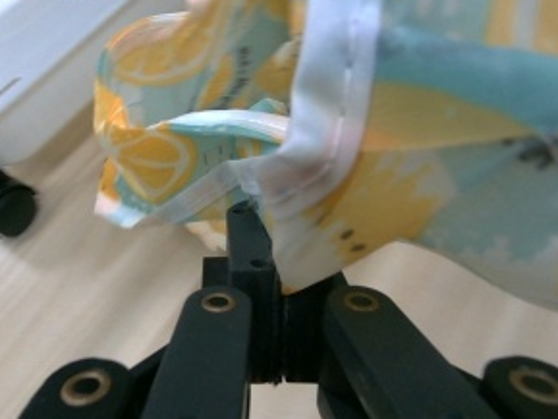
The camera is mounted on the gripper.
i need the depth for point (385, 304)
a. 8 cm
b. 5 cm
a
Compare the depth of point (452, 182) and point (2, 2). Which is farther?
a. point (2, 2)
b. point (452, 182)
a
Compute the norm of the vector from point (2, 2) to point (427, 356).
a. 25 cm
b. 41 cm
b
Please tell me the depth of point (506, 74) as seen from the camera.
a. 3 cm
b. 6 cm
b
What depth does the camera see point (18, 311) at?
a. 36 cm
b. 59 cm
c. 98 cm
d. 21 cm
d
